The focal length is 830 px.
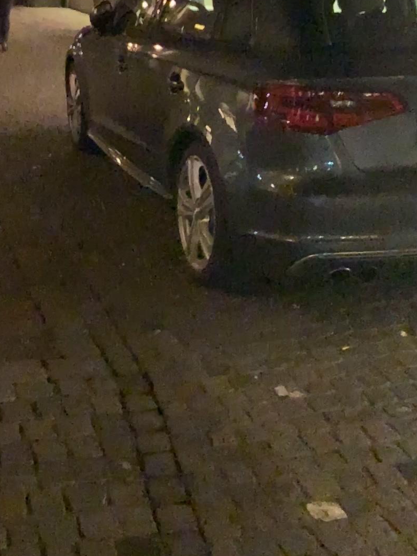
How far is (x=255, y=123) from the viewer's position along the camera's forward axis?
3.05m

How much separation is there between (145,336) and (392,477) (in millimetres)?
1099

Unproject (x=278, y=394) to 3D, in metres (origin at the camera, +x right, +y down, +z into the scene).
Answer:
(0.23, 0.38, 2.75)

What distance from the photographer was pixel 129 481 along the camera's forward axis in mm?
2275

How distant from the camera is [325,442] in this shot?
98.7 inches

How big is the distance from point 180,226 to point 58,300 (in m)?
0.74

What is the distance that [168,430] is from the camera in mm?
2525

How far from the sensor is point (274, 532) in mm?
2111

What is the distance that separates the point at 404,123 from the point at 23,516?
1844 millimetres

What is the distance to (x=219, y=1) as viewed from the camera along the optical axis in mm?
3575

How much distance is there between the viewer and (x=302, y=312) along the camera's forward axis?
3359mm

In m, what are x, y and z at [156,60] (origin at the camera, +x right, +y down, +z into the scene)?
(-0.24, -1.03, 3.91)

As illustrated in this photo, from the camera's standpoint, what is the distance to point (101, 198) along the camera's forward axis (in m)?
4.76

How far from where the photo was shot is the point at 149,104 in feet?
13.5

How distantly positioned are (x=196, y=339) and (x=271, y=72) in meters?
1.02

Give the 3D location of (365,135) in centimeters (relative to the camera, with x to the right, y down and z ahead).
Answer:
(55, -50, 296)
